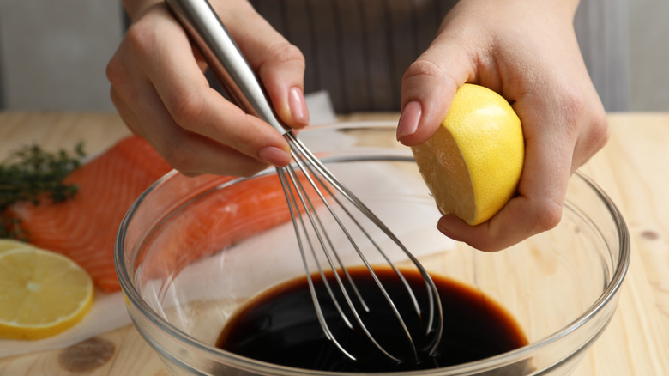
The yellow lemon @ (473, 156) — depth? 45.1 cm.
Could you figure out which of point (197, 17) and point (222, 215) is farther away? Point (222, 215).
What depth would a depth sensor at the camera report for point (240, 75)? 48.8 cm.
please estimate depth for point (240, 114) 48.9 cm.
